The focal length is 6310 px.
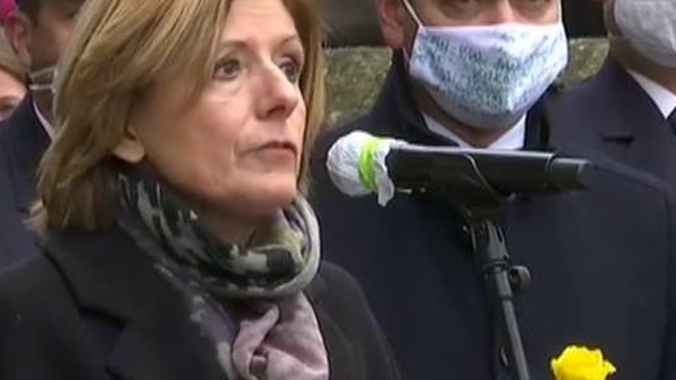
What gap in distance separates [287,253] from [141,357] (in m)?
0.30

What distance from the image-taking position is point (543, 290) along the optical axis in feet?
34.4

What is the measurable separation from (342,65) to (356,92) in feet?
0.40

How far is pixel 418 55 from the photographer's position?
35.8 ft

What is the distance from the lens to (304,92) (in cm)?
897

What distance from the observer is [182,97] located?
8.53m

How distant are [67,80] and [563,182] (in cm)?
82

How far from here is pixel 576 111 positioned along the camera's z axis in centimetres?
1223

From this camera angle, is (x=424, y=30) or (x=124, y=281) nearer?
(x=124, y=281)

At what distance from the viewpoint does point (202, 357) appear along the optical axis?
27.7 feet

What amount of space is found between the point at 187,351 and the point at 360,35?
920 centimetres

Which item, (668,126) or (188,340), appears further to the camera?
(668,126)

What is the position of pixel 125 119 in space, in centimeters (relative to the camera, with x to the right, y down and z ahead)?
(-29, -10, 860)

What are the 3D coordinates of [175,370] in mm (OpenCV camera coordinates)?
(-217, 240, 8423)

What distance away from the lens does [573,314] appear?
34.3 feet

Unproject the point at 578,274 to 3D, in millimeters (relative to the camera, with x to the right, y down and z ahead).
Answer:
(400, 141, 10491)

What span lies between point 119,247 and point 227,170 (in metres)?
0.21

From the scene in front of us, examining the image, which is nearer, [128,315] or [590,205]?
[128,315]

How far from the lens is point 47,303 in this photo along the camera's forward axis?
8.38m

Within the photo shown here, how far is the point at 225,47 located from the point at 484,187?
17.4 inches

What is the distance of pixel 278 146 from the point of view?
8539 millimetres
